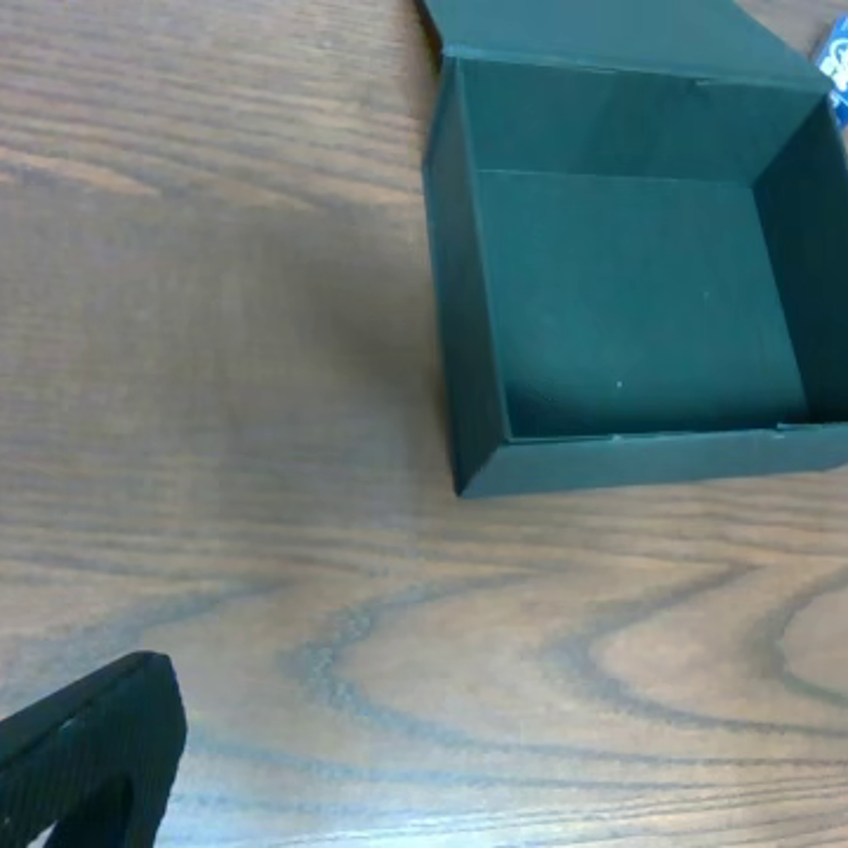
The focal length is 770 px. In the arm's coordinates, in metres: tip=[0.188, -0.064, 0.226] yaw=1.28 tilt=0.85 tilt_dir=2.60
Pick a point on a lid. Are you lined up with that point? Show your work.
Lid: at (670, 36)
Spot straight below the gripper: (365, 706)
Gap right in the image ≈ 0.123 m
Gap up in the image ≈ 0.325 m
Image right, in the arm's axes = (cos(yaw), sin(yaw)) = (cos(1.28), sin(1.28)) = (0.287, 0.958)
Image up, in the arm's axes = (-sin(yaw), cos(yaw)) = (-0.958, 0.287)
Move = gap right × image right + gap up × image up = 0.123 × (0.287, 0.958) + 0.325 × (-0.958, 0.287) = (-0.276, 0.211) m
Target = tip + move = (0.188, -0.064) + (-0.276, 0.211) = (-0.088, 0.147) m
Length of the move = √((-0.276)² + 0.211²) = 0.347 m
Lined up (within 0.02 m)? 0.347 ≥ 0.02, so no
